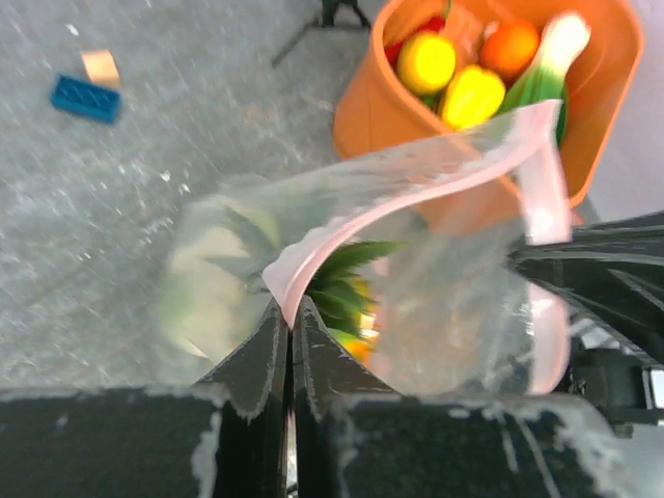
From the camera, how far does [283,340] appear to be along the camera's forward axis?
105 mm

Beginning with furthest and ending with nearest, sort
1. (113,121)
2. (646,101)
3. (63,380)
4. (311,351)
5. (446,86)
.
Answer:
1. (646,101)
2. (446,86)
3. (113,121)
4. (63,380)
5. (311,351)

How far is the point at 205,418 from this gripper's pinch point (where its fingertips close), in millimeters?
116

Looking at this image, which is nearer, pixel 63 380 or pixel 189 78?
pixel 63 380

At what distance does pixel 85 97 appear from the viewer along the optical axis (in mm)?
451

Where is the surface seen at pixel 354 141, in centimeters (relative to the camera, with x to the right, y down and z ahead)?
(2.5, -12.4, 52.1)

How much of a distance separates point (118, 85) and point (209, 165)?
0.433 ft

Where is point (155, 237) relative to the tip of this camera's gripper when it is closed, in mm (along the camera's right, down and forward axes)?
(-173, -32, 310)

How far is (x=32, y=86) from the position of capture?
1.477 feet

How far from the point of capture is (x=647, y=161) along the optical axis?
2.227ft

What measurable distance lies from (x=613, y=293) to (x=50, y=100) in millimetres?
522

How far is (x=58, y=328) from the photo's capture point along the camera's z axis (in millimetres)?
401

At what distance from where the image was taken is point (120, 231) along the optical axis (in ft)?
1.463

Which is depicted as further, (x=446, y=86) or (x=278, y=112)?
(x=446, y=86)

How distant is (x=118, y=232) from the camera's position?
0.445m

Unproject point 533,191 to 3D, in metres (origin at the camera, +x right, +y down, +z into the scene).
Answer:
(0.077, -0.022, 0.178)

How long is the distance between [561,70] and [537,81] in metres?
0.046

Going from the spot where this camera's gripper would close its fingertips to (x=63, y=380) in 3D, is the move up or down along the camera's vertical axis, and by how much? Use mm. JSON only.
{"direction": "down", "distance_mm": 102}

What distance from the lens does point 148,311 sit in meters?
0.436

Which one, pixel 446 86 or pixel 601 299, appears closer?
pixel 601 299

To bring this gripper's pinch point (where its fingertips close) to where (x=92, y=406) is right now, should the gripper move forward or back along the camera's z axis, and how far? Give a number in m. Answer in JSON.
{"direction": "back", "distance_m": 0.117}

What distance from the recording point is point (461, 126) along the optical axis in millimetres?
582

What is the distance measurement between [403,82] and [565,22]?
0.234 metres

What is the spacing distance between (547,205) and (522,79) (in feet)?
1.622

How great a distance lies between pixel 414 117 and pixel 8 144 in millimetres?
403

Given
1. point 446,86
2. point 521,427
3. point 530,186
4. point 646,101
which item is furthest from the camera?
point 646,101

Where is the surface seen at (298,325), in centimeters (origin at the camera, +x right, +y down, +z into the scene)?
(-0.9, 2.0, 11.6)
